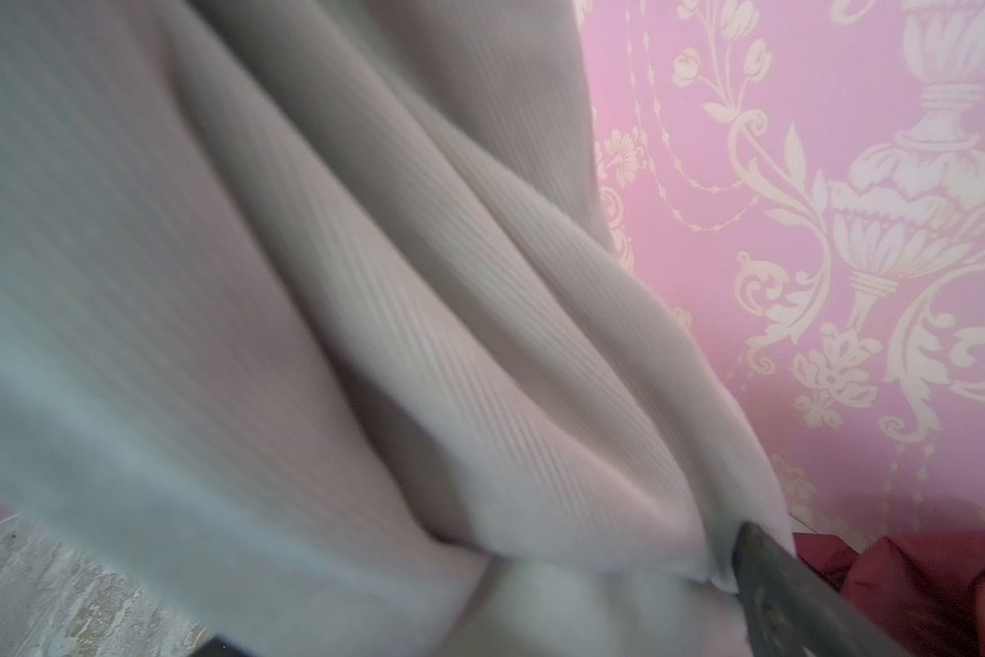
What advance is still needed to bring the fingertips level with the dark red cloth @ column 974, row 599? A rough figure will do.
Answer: It's 6cm.
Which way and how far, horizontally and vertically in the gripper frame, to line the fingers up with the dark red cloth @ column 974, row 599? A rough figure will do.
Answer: It's 24cm right and 13cm down in the gripper's frame.
